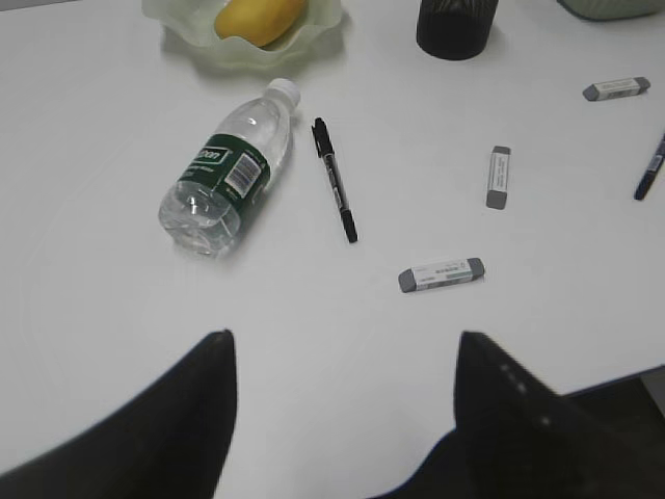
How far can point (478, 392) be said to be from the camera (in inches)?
3.99

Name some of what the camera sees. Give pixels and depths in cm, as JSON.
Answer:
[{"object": "eraser", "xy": [442, 274], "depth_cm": 38.6}, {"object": "bottle", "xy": [227, 172], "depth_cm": 38.0}, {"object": "pen", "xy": [335, 180], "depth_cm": 43.9}]

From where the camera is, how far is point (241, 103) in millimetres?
507

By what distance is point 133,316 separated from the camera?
0.375m

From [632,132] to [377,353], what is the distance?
0.334 meters

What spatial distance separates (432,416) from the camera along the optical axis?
1.104 ft

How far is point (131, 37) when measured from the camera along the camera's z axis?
1.852 ft

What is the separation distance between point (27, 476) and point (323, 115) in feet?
1.499

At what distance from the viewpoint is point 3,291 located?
38.6 cm

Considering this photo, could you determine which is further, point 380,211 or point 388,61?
point 388,61

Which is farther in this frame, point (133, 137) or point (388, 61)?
point (388, 61)

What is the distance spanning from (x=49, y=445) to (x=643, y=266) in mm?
442

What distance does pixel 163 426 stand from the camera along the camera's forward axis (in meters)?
0.079

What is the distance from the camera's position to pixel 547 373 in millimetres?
354

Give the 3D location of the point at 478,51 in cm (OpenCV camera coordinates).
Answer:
(15.6, -19.1, 55.0)

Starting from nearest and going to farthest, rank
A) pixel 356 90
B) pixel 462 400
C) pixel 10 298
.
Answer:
pixel 462 400
pixel 10 298
pixel 356 90

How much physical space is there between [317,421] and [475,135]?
298 millimetres

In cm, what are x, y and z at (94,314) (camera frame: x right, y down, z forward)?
(-17.4, 6.1, 37.6)
